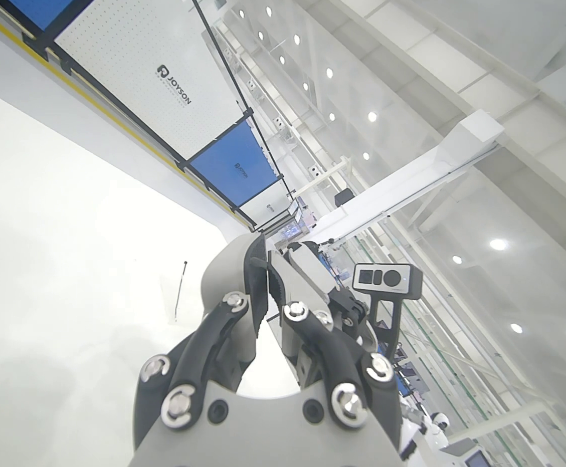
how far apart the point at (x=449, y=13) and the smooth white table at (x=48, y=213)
around 4.60 m
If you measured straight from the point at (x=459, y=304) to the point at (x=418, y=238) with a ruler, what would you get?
around 1.47 m
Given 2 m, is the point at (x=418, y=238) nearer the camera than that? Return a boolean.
false
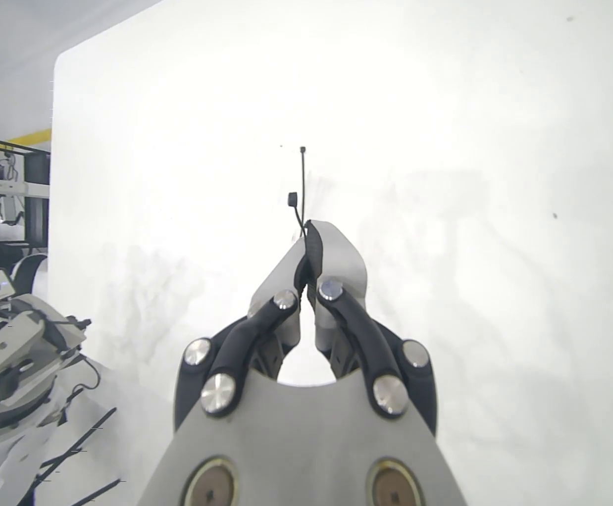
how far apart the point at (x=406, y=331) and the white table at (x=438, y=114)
around 0.19 m
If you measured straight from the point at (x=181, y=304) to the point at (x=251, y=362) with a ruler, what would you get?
around 0.30 m
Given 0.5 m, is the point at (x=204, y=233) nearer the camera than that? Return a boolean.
true
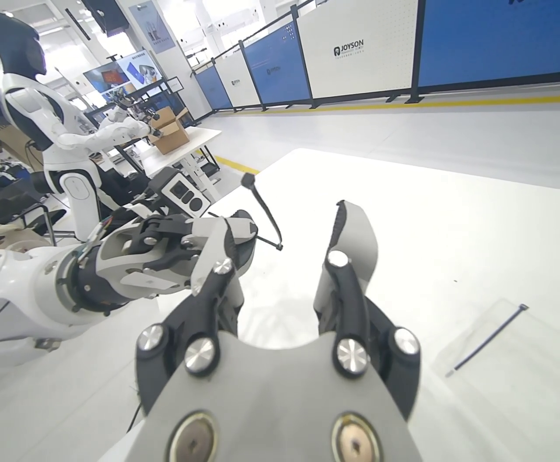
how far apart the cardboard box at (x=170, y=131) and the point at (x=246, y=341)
around 1.59 m
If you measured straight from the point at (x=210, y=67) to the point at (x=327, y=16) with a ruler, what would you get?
around 2.90 m
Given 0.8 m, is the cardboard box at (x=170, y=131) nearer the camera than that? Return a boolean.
false
